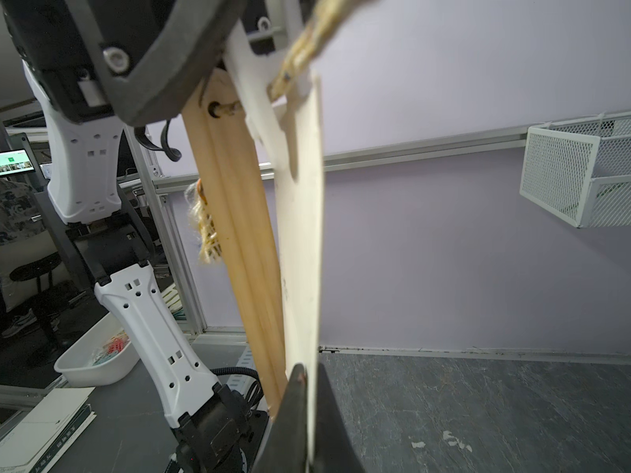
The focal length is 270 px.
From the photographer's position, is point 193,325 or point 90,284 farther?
point 193,325

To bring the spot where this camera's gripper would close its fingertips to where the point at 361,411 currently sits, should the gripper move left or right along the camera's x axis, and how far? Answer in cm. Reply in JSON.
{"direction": "right", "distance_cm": 8.1}

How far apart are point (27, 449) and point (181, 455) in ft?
1.28

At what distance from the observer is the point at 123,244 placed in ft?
1.12

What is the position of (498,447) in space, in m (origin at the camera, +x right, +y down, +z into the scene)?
(0.257, 0.278, 0.391)

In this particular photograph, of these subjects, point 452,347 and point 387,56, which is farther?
point 452,347

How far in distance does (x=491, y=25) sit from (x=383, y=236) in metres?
0.35

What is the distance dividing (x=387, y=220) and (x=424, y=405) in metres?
0.30

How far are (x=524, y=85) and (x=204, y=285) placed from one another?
753 millimetres

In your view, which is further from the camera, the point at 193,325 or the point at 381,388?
the point at 193,325

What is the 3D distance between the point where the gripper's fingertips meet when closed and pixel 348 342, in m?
0.57

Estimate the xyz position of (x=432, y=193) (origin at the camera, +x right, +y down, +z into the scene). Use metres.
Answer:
(0.215, -0.074, 0.495)

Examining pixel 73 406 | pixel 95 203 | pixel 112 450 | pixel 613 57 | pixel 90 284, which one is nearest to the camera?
pixel 95 203

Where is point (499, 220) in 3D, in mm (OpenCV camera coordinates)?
(328, -28, 487)

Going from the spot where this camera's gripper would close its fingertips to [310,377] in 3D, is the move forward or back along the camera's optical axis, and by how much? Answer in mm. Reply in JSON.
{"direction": "back", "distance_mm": 19}

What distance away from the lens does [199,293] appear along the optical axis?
0.70 meters

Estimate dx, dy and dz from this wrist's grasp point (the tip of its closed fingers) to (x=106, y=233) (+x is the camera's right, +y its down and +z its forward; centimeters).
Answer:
(-26.7, -5.3, 23.5)

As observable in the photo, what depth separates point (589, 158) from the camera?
1.018ft

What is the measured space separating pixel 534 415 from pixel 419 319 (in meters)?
0.21

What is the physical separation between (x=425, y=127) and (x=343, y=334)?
1.449ft

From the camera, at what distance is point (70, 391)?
558mm

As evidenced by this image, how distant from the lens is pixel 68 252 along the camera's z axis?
0.30m

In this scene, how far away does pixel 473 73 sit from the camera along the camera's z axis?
0.43 metres

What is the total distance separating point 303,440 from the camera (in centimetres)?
6.7

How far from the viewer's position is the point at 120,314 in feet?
1.05

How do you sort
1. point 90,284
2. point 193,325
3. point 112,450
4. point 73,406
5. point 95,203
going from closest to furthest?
1. point 95,203
2. point 90,284
3. point 112,450
4. point 73,406
5. point 193,325

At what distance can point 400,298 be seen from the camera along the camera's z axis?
0.57 meters
